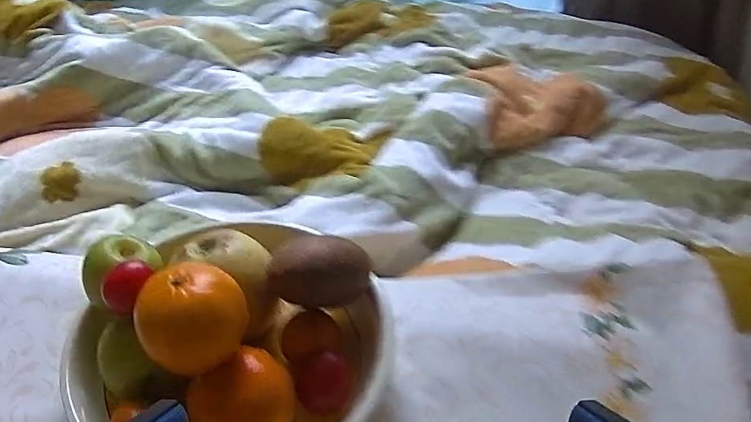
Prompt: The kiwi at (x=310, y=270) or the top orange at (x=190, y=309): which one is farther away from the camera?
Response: The kiwi

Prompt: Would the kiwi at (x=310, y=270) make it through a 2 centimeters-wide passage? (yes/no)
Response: No

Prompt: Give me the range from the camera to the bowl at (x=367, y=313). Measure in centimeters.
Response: 33.3 centimeters

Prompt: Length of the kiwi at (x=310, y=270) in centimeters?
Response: 5.4 centimeters

